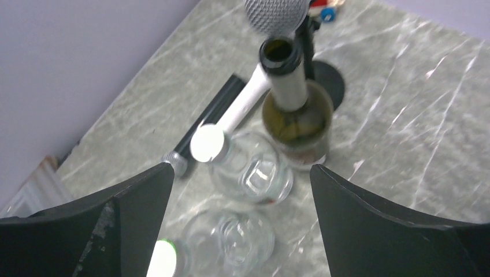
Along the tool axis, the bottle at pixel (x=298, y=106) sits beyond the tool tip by 8.3cm.
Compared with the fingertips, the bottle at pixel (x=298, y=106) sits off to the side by 4.9cm to the right.
